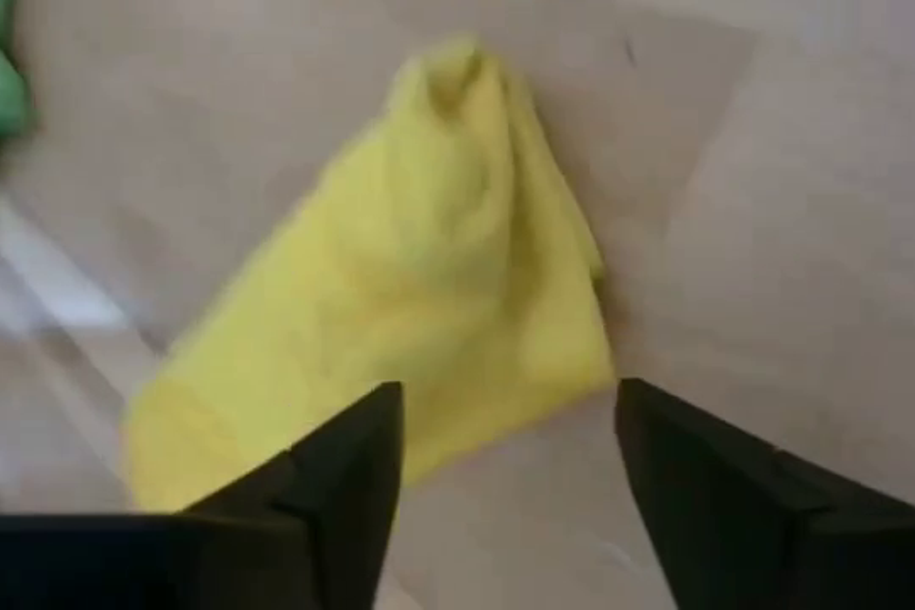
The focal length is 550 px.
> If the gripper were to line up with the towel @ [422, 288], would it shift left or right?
Aligning the TCP with the towel @ [422, 288] requires a shift to the left.
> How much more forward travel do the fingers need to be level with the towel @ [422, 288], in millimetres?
Ignoring sideways offset, the towel @ [422, 288] is ahead of the fingertips along the gripper's pointing direction by 40 mm.
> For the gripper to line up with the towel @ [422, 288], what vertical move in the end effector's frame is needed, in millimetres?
Seen from the wrist camera, the towel @ [422, 288] sits off the gripper axis vertically, at 10 mm up.
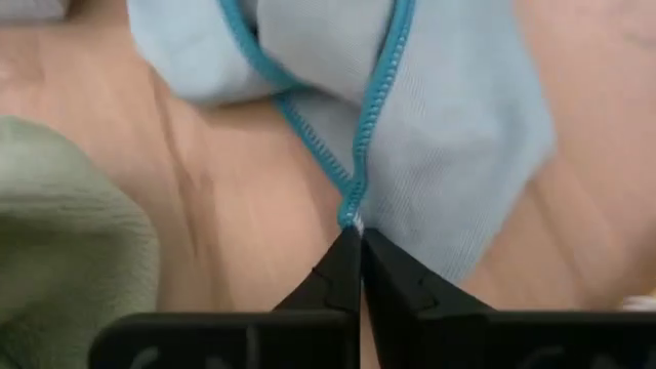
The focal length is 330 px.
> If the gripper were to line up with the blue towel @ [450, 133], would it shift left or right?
Aligning the TCP with the blue towel @ [450, 133] requires a shift to the right.
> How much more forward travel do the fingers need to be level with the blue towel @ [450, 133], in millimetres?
Ignoring sideways offset, the blue towel @ [450, 133] is ahead of the fingertips along the gripper's pointing direction by 7 mm.
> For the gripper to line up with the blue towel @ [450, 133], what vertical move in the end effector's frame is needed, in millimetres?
Seen from the wrist camera, the blue towel @ [450, 133] sits off the gripper axis vertically, at 36 mm up.
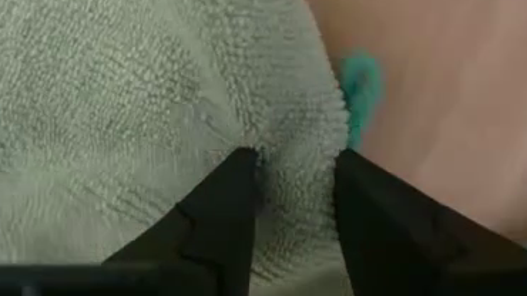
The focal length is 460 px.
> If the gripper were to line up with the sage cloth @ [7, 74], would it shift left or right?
Aligning the TCP with the sage cloth @ [7, 74] requires a shift to the left.
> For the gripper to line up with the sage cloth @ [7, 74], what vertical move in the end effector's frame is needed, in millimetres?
Seen from the wrist camera, the sage cloth @ [7, 74] sits off the gripper axis vertically, at 24 mm up.
